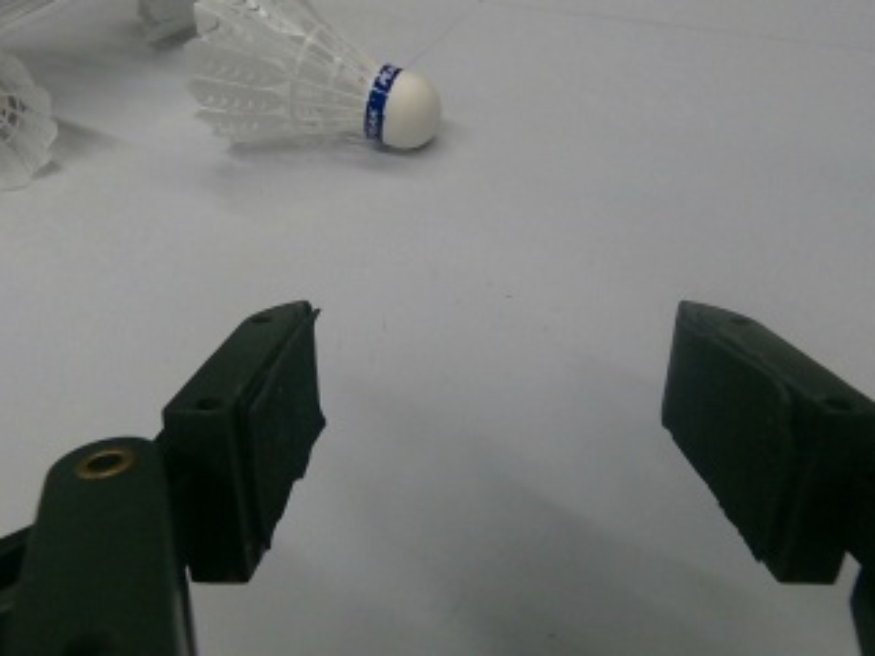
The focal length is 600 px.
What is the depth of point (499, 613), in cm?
11.3
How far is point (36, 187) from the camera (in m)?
0.225
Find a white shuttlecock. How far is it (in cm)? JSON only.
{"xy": [285, 83], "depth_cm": 19.4}
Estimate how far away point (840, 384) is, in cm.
7.1
